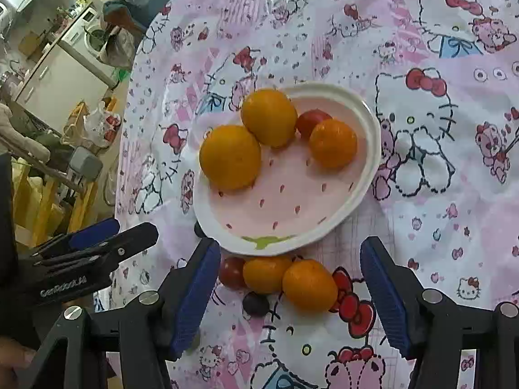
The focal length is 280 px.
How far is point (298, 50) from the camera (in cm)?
33.6
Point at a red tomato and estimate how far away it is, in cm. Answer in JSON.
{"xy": [309, 118], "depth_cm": 27.3}
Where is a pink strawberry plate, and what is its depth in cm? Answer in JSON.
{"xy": [294, 202], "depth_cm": 26.1}
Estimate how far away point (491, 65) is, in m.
0.209
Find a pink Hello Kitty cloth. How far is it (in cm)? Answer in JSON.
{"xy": [503, 52], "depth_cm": 20.4}
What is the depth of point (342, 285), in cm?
20.5
